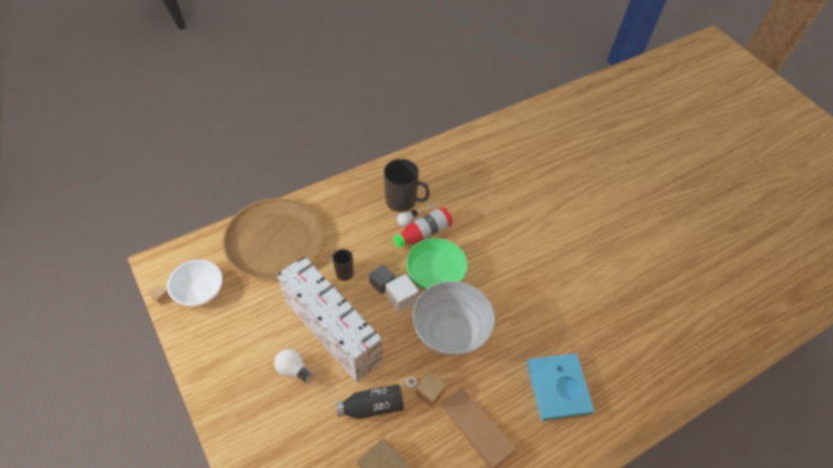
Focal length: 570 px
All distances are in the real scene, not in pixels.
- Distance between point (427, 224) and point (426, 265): 95 mm
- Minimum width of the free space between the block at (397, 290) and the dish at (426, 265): 11 mm
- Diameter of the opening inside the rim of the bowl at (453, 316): 162 mm
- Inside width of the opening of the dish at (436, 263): 132 mm
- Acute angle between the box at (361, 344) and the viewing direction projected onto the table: 45°
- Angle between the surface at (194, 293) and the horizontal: 1°
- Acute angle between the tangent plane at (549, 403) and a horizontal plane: 0°
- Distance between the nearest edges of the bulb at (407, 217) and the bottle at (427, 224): 10 mm
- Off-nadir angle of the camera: 36°
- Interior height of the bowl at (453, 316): 81 mm
